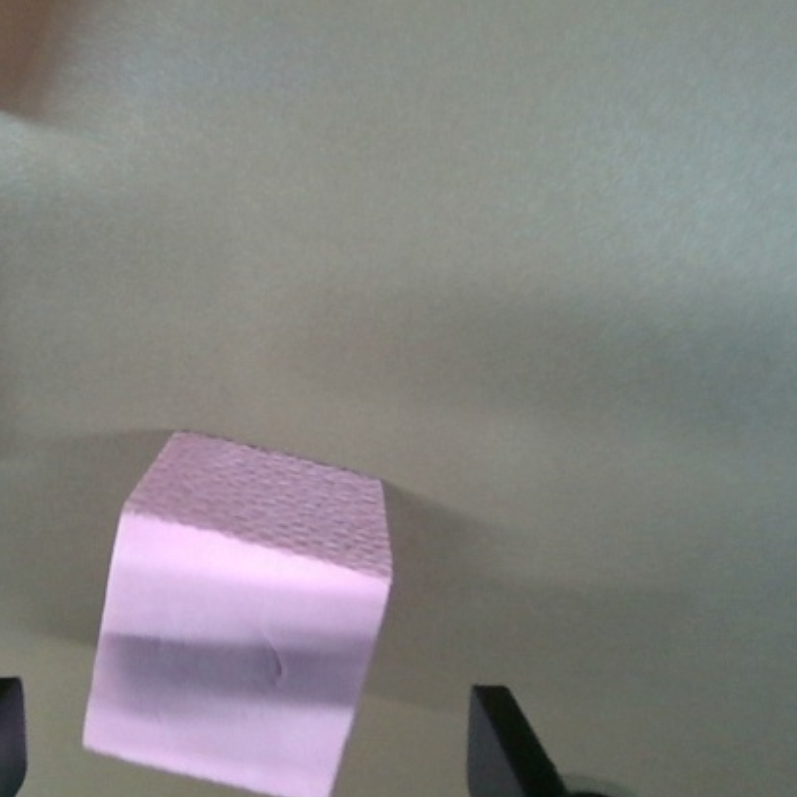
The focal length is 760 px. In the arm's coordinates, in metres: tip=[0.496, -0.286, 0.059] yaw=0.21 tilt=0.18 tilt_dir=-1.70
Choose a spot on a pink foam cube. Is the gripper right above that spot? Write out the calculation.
Pink foam cube: at (243, 641)
Going straight down, the gripper lands at: (249, 713)
Error right in the image: about -0.001 m
Error up in the image: about 0.019 m
Image right, in the arm's axes = (cos(yaw), sin(yaw)) = (cos(0.21), sin(0.21)) = (0.978, 0.208)
Image up, in the arm's axes = (-sin(yaw), cos(yaw)) = (-0.208, 0.978)
Move = error right * image right + error up * image up = -0.001 * (0.978, 0.208) + 0.019 * (-0.208, 0.978) = (-0.005, 0.018) m
New position = tip + move = (0.496, -0.286) + (-0.005, 0.018) = (0.491, -0.268) m
Length of the move = sqrt((-0.005)^2 + 0.018^2) = 0.019 m
Lined up (within 0.02 m)? 0.019 < 0.02, so yes
